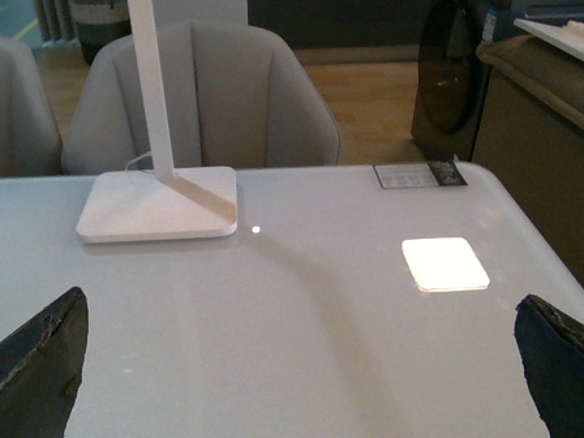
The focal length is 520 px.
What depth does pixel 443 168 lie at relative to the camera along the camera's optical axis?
2.914 ft

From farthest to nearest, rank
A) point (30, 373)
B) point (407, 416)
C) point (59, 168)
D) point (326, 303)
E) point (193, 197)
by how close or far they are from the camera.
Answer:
point (59, 168) → point (193, 197) → point (326, 303) → point (407, 416) → point (30, 373)

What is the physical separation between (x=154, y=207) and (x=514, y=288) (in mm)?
491

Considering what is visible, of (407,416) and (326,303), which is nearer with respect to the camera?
(407,416)

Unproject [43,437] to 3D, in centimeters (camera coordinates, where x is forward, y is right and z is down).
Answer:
(8.2, -4.0, 3.5)

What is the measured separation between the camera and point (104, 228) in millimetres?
704

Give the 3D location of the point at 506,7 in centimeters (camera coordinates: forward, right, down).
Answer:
(171.4, 70.4, -69.9)

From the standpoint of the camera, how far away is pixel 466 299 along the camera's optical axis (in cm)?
63.9

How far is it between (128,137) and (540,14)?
1.474 metres

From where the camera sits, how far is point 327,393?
52.5cm

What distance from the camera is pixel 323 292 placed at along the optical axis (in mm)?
642

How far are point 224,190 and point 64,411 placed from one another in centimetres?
70.6

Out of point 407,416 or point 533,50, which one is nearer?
point 407,416

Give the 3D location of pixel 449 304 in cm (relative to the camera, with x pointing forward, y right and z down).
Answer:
(63.2, 18.5, 10.0)

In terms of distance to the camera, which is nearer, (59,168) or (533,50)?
(59,168)

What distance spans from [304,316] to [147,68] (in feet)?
1.257

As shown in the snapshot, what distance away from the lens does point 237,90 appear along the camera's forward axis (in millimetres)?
1019

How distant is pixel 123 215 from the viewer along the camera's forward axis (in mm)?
729

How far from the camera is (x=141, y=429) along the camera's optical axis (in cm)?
48.3

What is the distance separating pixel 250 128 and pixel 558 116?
0.949m

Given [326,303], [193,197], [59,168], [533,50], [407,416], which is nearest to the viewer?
[407,416]

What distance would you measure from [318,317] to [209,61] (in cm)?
61.4

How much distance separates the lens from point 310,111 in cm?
97.6
